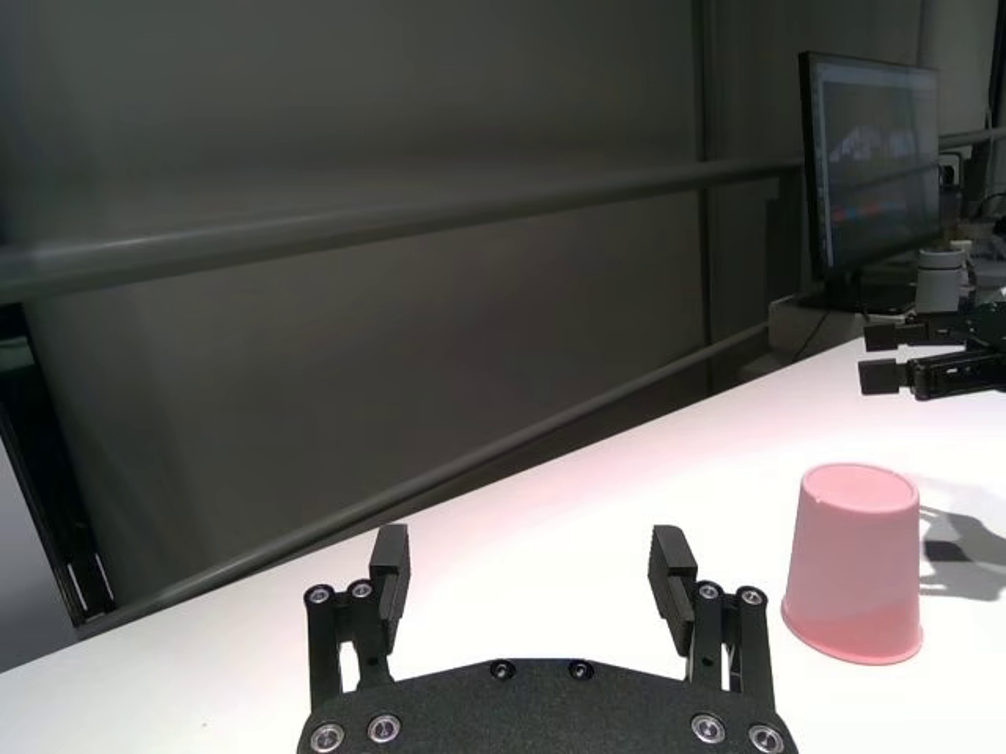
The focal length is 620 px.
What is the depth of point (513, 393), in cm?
117.8
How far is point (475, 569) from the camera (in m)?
0.422
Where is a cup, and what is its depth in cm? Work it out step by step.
Position in the image: (851, 603)
Opposite edges: (851, 464), (851, 662)
Apparent size = 662 − 464 = 198 px
Actual size ≈ 9.9 cm
Distance from the camera = focal length × actual size / apparent size = 620 × 9.9 / 198 = 31.0 cm
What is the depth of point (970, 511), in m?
0.419
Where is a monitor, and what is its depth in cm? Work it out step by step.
Position in the image: (871, 140)
Opposite edges: (867, 61), (873, 261)
Apparent size = √((873 − 867)² + (261 − 61)²) = 200 px
Actual size ≈ 36.1 cm
Distance from the camera = focal length × actual size / apparent size = 620 × 36.1 / 200 = 111.9 cm
